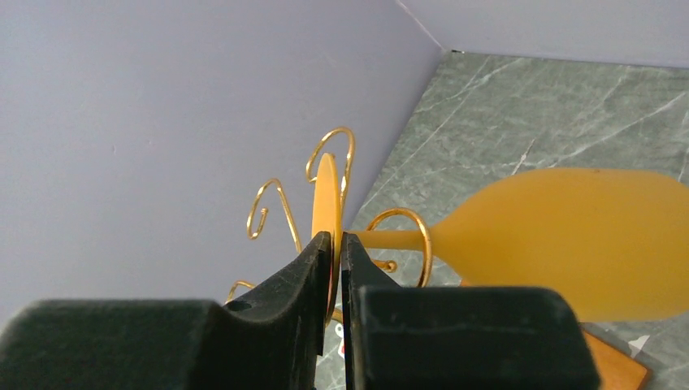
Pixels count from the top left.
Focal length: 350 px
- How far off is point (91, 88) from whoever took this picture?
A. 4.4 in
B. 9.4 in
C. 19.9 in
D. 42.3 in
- C.
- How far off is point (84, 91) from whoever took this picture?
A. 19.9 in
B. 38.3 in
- A.
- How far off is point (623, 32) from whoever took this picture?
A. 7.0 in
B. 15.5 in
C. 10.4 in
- B.
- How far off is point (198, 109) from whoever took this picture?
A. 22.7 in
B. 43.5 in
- A.
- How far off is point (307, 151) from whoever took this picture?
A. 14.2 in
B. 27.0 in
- B.
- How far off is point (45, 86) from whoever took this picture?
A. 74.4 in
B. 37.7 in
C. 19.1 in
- C.
